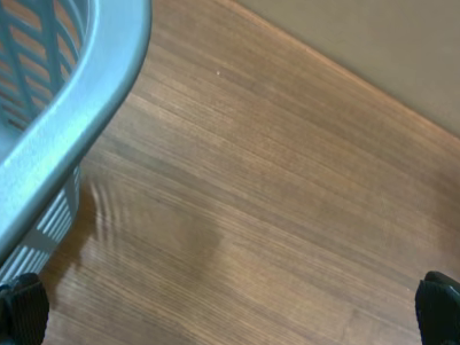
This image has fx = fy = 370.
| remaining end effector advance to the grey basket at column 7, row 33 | 0.15 metres. |
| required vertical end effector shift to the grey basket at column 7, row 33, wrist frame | Up: 0.05 metres. |
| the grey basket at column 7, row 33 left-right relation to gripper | Left. |
